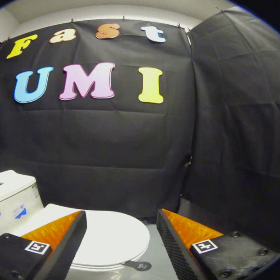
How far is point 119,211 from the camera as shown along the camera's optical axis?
3.232ft

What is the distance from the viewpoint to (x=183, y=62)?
98.7cm

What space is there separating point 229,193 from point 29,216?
1065mm

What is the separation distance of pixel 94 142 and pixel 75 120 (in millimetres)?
206

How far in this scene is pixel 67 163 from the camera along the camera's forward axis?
2.873 feet

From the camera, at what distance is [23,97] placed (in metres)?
0.764

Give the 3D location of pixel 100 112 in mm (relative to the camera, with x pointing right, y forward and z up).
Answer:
(-251, 890, 202)

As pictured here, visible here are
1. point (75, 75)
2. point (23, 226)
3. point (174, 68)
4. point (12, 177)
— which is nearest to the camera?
point (23, 226)

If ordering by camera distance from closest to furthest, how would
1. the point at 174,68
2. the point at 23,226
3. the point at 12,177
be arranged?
1. the point at 23,226
2. the point at 12,177
3. the point at 174,68

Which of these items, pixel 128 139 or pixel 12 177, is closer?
pixel 12 177

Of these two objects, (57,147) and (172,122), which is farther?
(172,122)

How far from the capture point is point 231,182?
67.4 cm

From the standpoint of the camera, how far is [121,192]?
963mm

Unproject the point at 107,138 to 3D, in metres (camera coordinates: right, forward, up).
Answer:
(-0.207, 0.912, 0.009)

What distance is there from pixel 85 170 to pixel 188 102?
2.996 feet

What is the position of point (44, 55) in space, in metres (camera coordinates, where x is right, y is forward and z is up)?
(-0.732, 0.771, 0.817)

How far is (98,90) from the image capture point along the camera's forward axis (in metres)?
0.878

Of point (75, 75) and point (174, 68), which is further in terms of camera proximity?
point (174, 68)

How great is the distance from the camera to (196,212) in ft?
2.866

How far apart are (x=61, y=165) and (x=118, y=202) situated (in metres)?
0.510

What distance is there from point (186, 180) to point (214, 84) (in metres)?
0.829

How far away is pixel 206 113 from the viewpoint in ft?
2.994

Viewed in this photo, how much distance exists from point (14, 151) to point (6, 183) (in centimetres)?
53.2
